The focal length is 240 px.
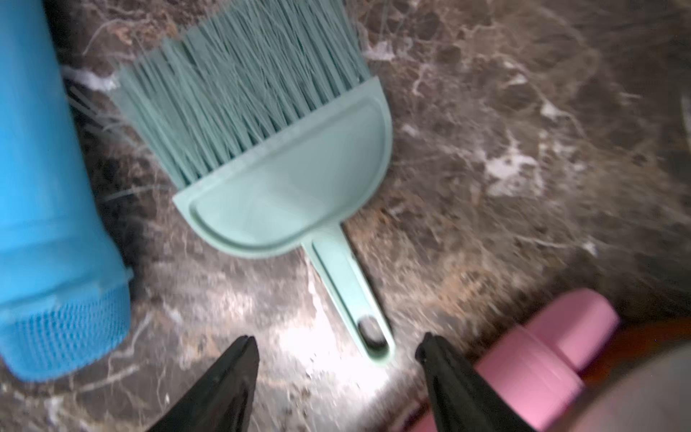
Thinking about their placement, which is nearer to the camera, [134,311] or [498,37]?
[498,37]

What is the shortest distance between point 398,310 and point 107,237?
0.161m

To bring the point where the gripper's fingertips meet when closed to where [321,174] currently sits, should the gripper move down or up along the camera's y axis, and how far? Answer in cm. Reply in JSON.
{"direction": "up", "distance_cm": 6.9}

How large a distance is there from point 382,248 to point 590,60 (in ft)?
0.463

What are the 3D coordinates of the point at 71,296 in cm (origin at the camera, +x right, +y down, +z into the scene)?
(-11.5, 3.5, 10.3)

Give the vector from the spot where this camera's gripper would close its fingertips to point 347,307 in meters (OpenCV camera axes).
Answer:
(0.004, 0.003, 0.045)

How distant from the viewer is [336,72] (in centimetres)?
12.9

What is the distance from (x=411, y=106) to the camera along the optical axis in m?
0.129

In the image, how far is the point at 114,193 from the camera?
137mm

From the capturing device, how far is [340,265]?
0.452 feet

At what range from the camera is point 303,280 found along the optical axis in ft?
0.462

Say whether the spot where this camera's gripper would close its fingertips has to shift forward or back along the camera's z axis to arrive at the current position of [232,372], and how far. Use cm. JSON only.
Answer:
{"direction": "back", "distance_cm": 2.0}

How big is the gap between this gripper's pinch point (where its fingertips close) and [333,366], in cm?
6.3

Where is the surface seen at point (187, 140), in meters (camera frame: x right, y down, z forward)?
(-0.083, -0.035, 0.133)

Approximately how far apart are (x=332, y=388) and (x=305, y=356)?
25 mm

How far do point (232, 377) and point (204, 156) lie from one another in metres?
0.105

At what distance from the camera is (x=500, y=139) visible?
13.0 cm

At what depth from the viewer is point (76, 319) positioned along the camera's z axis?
107 mm

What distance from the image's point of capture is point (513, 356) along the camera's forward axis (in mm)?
119

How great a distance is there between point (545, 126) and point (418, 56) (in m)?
0.076

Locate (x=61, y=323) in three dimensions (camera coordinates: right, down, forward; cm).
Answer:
(-11.9, 4.6, 10.3)

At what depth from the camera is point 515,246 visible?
0.444 feet

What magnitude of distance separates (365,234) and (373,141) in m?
0.048
